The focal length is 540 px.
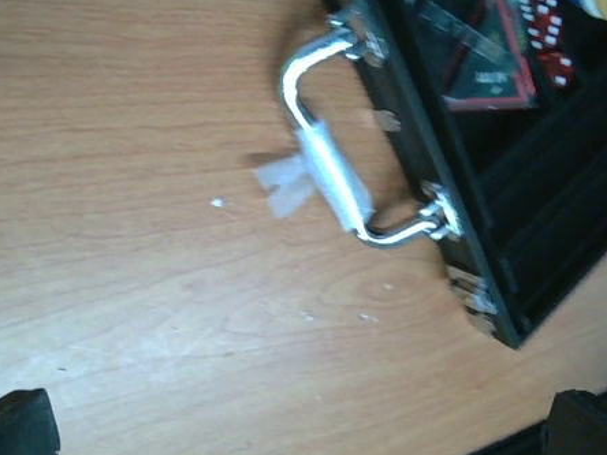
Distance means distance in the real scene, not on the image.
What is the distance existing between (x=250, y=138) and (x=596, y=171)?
223mm

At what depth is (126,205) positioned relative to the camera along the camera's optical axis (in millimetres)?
205

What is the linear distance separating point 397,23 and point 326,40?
0.091 feet

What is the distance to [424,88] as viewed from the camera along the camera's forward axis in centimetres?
21.8

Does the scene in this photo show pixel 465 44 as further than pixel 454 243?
No

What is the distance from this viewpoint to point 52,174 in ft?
0.621

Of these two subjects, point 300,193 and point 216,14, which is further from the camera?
point 300,193

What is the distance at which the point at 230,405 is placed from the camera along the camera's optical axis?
0.816ft

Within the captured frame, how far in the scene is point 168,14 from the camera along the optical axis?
0.648 feet

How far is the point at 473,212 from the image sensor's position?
24.8cm

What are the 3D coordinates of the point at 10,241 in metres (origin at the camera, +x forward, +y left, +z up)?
(0.187, 0.104, -0.005)

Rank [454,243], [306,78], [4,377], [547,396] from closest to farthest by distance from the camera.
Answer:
1. [4,377]
2. [306,78]
3. [454,243]
4. [547,396]

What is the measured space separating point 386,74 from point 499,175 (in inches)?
3.85

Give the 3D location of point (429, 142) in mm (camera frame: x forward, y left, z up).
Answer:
(230, -54, 36)

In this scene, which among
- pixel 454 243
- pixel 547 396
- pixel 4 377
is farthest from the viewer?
pixel 547 396

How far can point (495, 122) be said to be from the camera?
0.277m

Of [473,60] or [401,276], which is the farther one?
[401,276]

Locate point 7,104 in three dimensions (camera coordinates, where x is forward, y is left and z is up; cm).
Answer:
(17.8, 10.0, 4.1)

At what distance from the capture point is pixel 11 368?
19.6 centimetres

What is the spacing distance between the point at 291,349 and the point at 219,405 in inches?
1.68

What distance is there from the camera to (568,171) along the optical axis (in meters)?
0.311

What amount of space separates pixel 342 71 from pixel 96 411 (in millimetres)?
179

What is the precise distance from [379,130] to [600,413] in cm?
19.2
